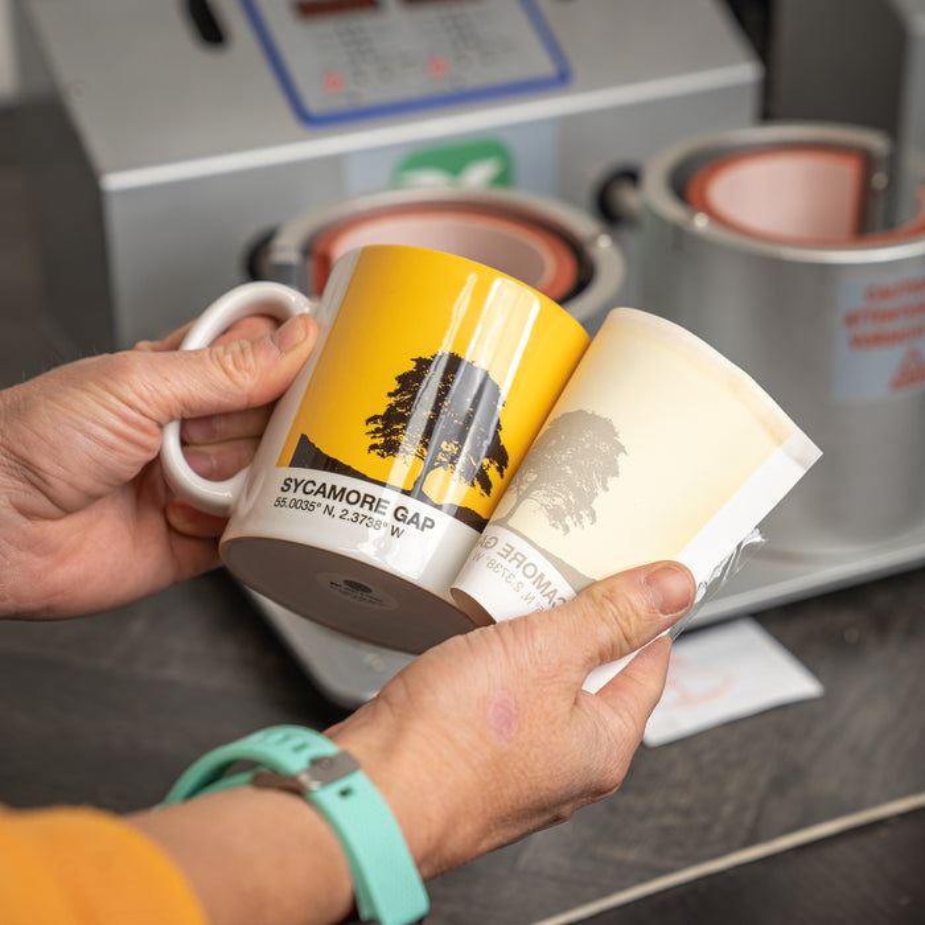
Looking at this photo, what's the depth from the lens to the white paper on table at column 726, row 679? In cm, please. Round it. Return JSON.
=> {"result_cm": 78}
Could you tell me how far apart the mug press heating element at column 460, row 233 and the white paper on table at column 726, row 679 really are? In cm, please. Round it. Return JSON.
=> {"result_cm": 21}
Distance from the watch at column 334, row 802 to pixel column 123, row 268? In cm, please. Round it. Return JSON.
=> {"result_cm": 41}
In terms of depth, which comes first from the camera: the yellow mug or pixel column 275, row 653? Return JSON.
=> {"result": "yellow mug"}
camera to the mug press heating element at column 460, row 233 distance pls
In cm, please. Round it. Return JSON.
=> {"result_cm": 81}
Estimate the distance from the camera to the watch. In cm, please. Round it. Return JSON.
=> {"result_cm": 51}
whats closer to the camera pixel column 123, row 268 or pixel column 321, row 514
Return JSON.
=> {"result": "pixel column 321, row 514"}
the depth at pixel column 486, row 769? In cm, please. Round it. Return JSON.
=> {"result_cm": 54}
